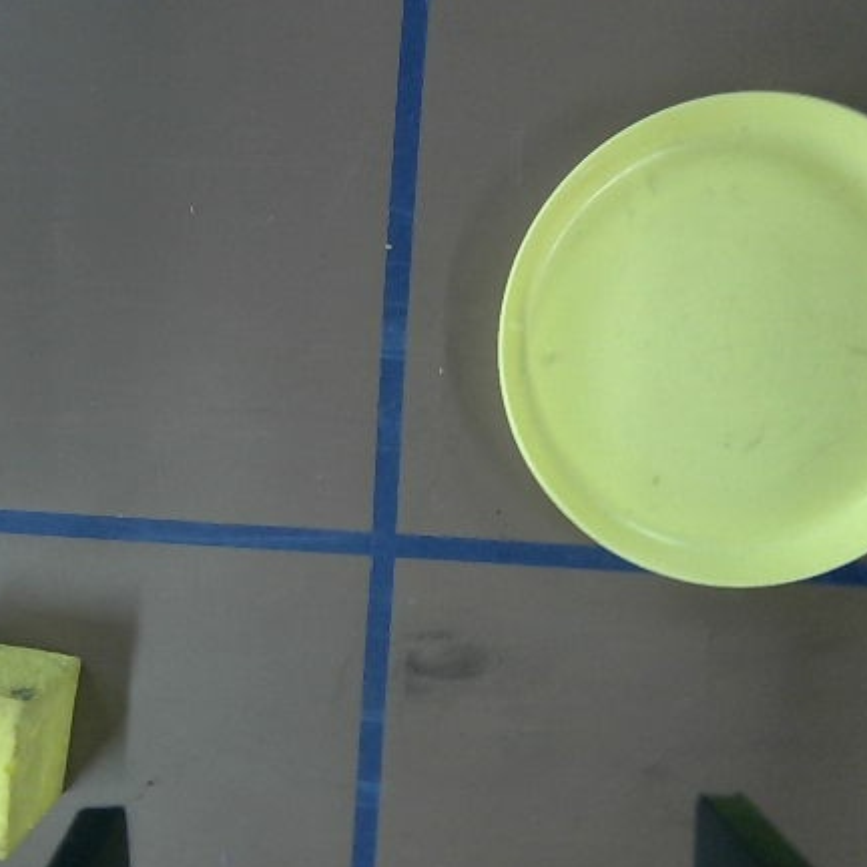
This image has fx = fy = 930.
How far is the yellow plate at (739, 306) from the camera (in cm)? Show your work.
Real span ≈ 18.3 cm
Edge pixels: (735, 95), (735, 585)
Span in the image = 585 - 95 = 490 px
Distance from the camera = focal length × real span / span in the image = 930 × 18.3 / 490 = 34.7 cm
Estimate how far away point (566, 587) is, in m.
0.377
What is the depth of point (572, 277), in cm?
36.0
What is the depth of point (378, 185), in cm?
36.3
